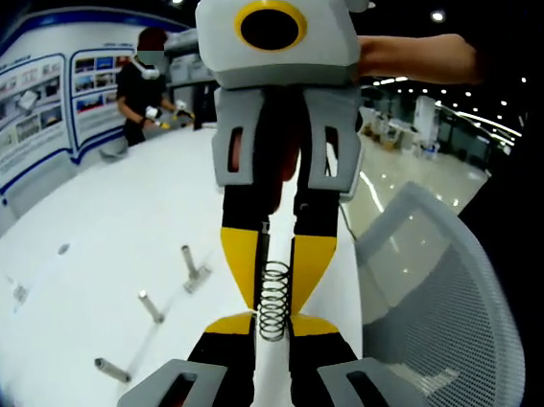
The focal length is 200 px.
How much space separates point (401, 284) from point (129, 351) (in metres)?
0.385

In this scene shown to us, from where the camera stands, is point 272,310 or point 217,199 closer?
point 272,310

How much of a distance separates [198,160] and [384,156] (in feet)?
15.934

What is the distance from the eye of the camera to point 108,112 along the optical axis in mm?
1604

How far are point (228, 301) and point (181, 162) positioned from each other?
624 millimetres

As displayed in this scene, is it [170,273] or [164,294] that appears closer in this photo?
[164,294]

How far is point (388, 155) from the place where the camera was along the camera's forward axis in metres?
4.479

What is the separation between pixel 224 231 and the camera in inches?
3.95

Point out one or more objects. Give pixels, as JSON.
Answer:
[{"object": "mesh chair", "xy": [436, 301]}, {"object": "spring", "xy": [272, 303]}]

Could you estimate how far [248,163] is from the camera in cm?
10.2

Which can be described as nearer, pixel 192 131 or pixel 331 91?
pixel 331 91

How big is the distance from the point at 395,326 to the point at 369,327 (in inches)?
1.68

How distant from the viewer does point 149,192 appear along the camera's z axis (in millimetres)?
499

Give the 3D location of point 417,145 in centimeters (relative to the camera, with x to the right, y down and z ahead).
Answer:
(432.2, -182.1, 475.5)

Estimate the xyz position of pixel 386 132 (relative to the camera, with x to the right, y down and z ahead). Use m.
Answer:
(3.287, -2.100, 4.986)

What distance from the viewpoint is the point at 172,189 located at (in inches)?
20.46

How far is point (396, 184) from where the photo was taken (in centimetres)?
296.2

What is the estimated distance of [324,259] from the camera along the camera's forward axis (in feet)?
0.299
